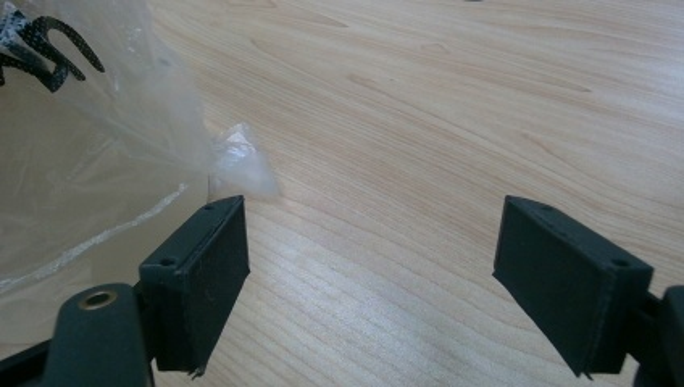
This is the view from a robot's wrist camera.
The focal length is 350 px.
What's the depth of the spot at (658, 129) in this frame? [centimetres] 19.2 centimetres
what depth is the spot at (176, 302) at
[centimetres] 6.3 centimetres
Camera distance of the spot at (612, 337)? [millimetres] 66 millimetres
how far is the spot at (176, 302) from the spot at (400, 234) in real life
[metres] 0.120 metres
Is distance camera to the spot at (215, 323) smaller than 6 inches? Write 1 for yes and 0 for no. 1
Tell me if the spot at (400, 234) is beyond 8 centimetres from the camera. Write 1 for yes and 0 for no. 1
